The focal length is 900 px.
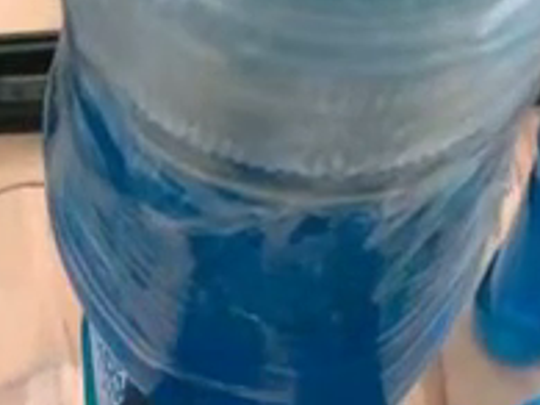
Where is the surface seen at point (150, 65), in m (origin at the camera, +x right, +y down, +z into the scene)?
(-0.009, -0.010, 0.066)

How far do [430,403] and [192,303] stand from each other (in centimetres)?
35.8

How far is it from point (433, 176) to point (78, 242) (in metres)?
0.034

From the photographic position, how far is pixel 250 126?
0.065 metres

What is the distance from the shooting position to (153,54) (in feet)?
0.214

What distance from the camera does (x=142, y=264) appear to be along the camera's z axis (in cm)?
7.7

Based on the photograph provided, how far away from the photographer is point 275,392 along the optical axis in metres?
0.080

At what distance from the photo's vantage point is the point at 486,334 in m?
0.432

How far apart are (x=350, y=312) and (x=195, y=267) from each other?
1.3 centimetres

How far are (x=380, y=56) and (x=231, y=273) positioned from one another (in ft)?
0.070

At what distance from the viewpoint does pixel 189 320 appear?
0.254 feet

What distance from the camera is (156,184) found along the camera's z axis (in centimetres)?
7.1

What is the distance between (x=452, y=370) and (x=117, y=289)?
0.366m

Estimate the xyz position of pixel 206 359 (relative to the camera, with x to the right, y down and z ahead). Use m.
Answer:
(-0.006, 0.014, 0.079)

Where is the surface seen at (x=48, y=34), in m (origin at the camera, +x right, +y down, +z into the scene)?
(-0.143, -0.107, 0.572)

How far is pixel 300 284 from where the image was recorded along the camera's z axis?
0.073 meters

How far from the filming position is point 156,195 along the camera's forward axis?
0.235 ft

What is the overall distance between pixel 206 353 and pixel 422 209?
22mm
